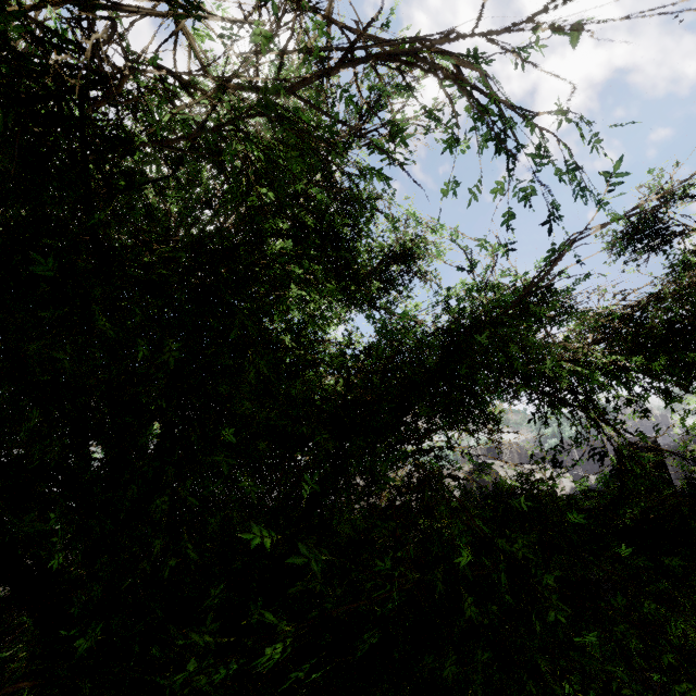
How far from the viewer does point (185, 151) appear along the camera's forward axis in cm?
151

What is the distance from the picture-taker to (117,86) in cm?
116

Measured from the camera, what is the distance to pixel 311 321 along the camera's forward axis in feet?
7.64

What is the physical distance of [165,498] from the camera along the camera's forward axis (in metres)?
1.65

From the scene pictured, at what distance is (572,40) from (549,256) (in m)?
1.05

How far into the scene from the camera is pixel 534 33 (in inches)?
31.2

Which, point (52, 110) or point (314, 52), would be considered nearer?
point (314, 52)

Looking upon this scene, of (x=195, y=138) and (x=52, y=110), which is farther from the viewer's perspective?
(x=195, y=138)

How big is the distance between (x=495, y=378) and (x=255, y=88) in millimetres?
2996

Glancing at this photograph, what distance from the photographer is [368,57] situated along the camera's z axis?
975 millimetres

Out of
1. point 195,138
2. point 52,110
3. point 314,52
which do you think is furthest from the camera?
point 195,138

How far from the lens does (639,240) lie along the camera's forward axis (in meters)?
7.13

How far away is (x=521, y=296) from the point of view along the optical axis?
270 cm

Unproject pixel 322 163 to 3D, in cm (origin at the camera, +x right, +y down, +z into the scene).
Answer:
(-13, -95, 178)

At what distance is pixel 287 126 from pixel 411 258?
5993mm

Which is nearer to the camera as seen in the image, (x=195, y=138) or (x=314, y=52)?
(x=314, y=52)

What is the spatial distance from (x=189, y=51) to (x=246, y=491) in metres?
2.21

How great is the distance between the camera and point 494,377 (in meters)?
3.25

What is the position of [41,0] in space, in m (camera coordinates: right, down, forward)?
(-1.03, -1.17, 1.17)

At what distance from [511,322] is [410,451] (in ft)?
3.87

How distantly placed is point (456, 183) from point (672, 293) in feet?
10.8

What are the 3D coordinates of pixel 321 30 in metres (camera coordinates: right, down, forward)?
(-0.08, -0.96, 1.06)

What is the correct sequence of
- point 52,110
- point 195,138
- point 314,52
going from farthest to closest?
point 195,138 > point 52,110 > point 314,52
